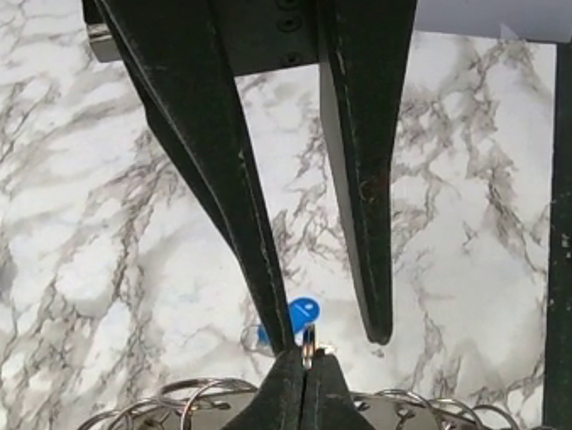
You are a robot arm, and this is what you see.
The z-distance from the camera to the point at 285,181 is 0.560 m.
Depth comparison of the point at 493,339 and the point at 26,183: the farther is the point at 26,183.
Seen from the camera, the point at 300,396 lies at a depth of 0.114 m.
From the camera's viewpoint, the farther of the point at 124,141 and the point at 381,371 is the point at 124,141.
